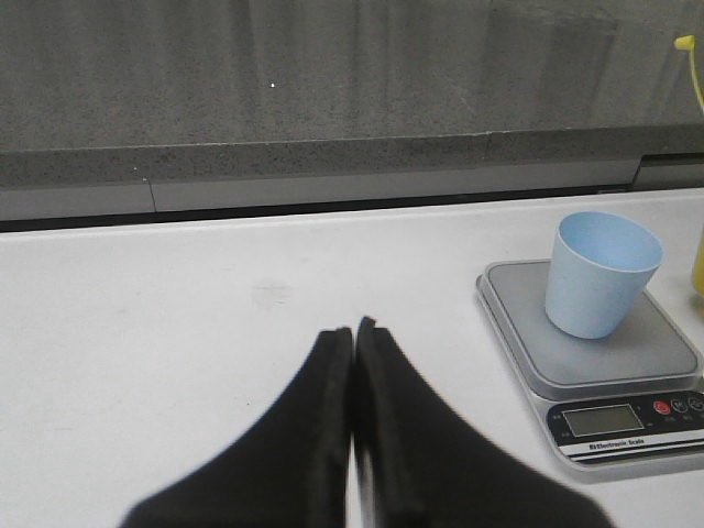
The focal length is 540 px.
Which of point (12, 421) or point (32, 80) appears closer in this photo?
point (12, 421)

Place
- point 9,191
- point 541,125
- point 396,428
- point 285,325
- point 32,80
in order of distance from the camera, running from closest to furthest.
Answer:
point 396,428 → point 285,325 → point 9,191 → point 541,125 → point 32,80

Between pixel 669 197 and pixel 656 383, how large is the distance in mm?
365

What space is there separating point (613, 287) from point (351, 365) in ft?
1.107

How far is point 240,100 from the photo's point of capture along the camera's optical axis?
64.8cm

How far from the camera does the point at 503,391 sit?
437 mm

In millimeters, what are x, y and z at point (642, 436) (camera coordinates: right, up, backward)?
(206, -140, -386)

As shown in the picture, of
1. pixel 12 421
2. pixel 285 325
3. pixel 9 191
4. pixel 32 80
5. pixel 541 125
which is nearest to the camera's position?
pixel 12 421

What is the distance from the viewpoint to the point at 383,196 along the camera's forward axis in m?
0.649

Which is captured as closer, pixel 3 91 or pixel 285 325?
pixel 285 325

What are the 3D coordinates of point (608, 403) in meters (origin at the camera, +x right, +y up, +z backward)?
(0.192, -0.123, -0.408)

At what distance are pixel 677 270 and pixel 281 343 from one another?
1.376ft

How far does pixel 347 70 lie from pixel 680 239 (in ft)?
1.517

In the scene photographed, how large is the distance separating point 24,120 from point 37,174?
79 millimetres

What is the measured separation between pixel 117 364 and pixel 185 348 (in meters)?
0.054

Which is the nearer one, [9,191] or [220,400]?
[220,400]

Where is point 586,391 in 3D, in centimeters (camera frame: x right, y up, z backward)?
(17.4, -11.3, -40.5)

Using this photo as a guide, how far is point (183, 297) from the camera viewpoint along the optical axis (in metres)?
0.512

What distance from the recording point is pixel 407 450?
0.070m

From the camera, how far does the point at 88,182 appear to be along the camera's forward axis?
559 millimetres

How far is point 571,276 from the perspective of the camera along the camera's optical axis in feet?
1.330

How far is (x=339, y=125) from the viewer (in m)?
0.602

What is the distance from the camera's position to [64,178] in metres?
0.551
